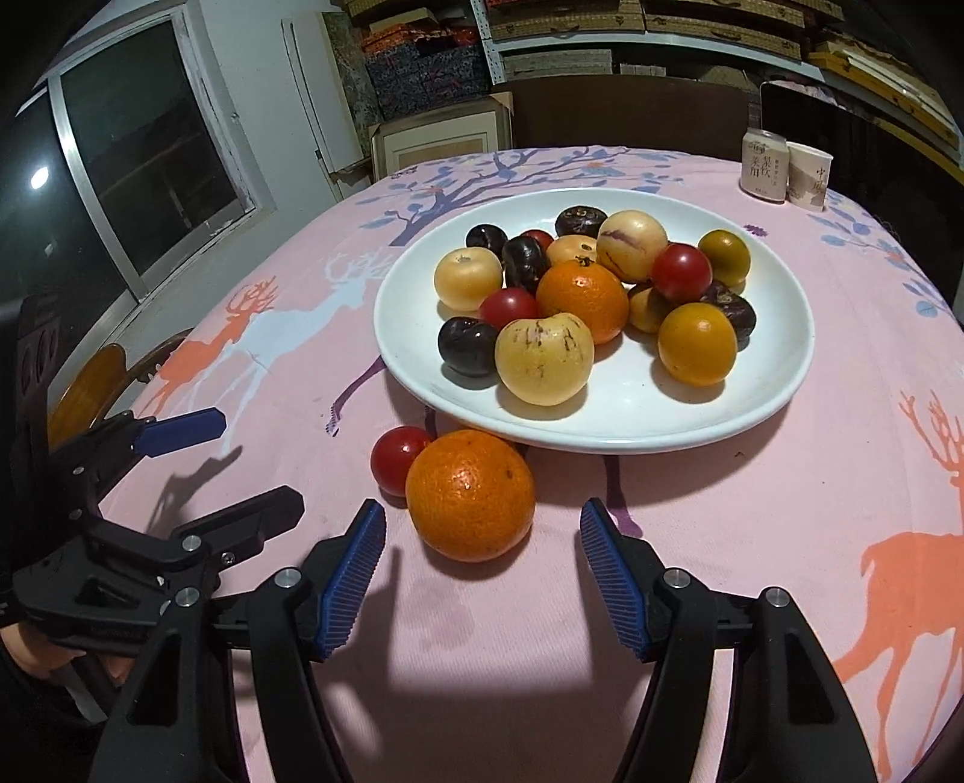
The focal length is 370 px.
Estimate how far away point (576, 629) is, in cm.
11.1
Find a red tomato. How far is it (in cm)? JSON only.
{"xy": [396, 450], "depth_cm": 14.5}
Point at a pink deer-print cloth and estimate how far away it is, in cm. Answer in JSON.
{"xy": [500, 673], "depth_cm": 10.6}
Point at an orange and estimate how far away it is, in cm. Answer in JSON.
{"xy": [470, 488], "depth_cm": 11.3}
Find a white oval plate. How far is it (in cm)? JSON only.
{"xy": [631, 409], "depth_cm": 15.6}
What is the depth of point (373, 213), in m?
0.428
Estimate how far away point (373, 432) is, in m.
0.190
